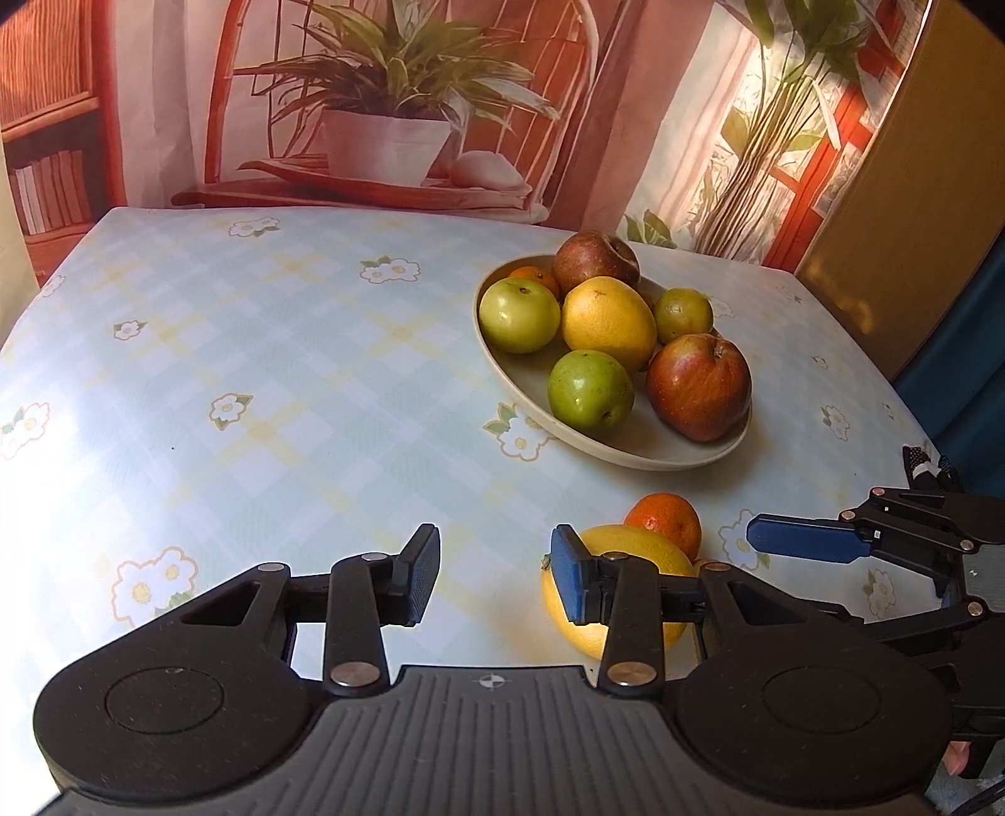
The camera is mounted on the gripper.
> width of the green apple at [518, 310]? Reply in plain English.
I'd say 1.8 inches.
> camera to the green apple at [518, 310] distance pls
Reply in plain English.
Depth: 10.2 inches.
